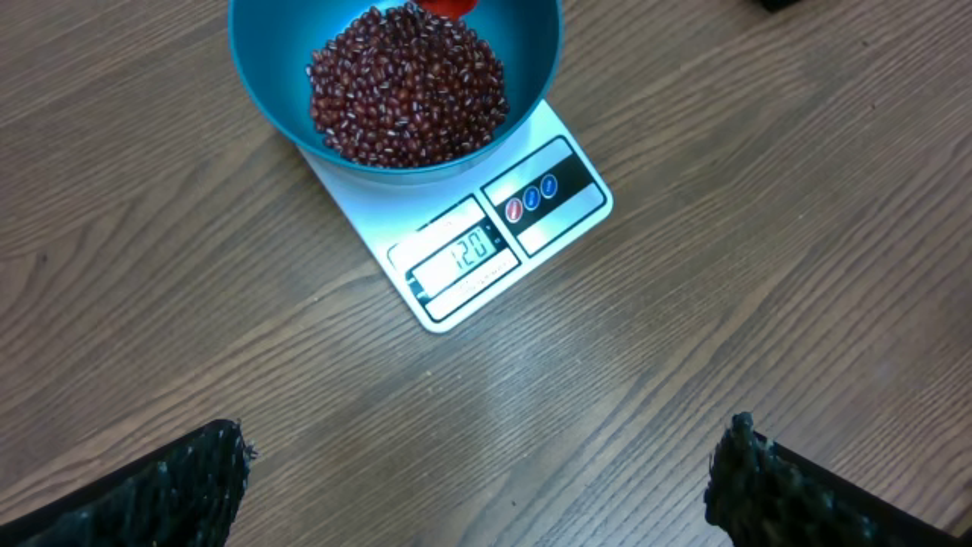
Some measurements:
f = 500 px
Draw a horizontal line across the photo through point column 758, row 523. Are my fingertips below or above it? The fingertips appear above point column 758, row 523 in the photo.
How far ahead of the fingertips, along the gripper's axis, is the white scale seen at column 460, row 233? 8.8 in ahead.
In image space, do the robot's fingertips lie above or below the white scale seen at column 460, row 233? In the picture, the robot's fingertips are below the white scale seen at column 460, row 233.
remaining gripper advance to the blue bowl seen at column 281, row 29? 9.4 in ahead.
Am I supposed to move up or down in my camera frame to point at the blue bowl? I'd say up.
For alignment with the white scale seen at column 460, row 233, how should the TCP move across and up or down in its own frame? Go 0.7 in to the left and 1.7 in down.
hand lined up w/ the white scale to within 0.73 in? no
